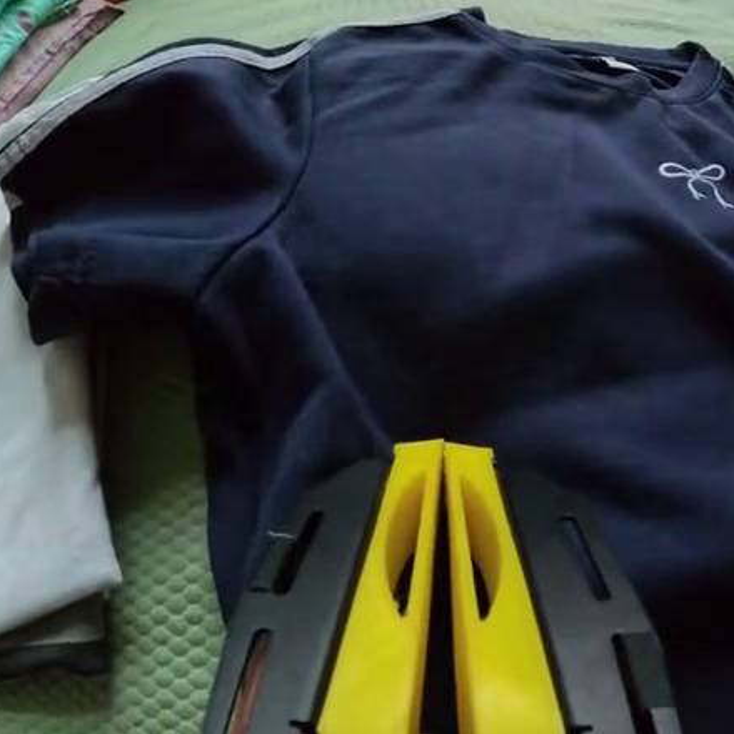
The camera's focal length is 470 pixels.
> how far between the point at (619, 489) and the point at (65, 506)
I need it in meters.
0.201 m
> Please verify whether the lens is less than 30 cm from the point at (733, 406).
Yep
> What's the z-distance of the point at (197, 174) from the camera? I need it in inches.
9.2 in
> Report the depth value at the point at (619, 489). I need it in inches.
5.6 in
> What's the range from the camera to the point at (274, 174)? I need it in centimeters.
23.1 cm
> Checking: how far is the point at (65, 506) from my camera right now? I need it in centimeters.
15.0 cm
